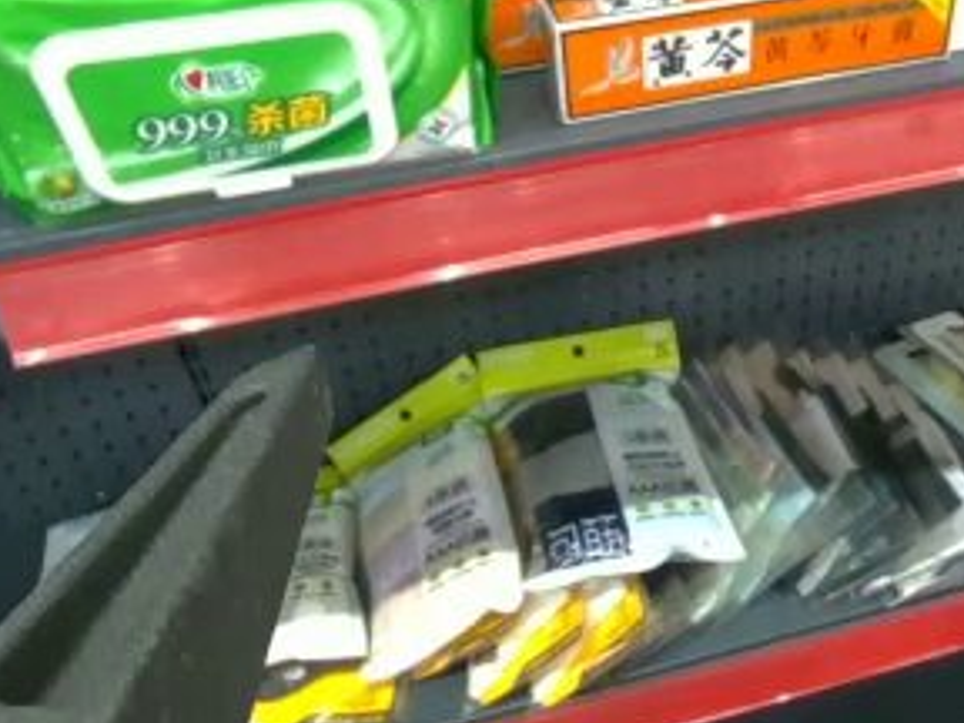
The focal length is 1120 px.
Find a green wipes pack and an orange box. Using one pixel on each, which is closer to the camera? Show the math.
Green wipes pack: at (219, 41), depth ~ 37.5 cm
Orange box: at (667, 41), depth ~ 46.0 cm
Compare the depths: 37.5 < 46.0
Answer: green wipes pack
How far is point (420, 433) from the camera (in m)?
0.826
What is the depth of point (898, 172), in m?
0.491
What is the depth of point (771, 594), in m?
0.768
